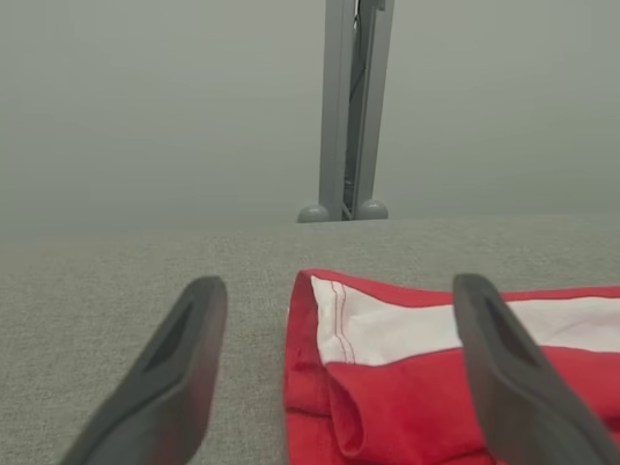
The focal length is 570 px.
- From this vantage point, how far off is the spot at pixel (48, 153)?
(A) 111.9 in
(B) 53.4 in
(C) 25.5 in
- C
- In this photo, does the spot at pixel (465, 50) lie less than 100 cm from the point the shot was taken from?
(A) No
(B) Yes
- B
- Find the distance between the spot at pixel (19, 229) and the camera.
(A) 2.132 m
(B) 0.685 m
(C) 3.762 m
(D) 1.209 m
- B
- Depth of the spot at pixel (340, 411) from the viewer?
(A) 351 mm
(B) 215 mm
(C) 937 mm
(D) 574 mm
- B
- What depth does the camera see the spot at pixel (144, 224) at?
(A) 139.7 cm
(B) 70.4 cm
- B
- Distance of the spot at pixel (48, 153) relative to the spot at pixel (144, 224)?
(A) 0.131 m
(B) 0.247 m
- A
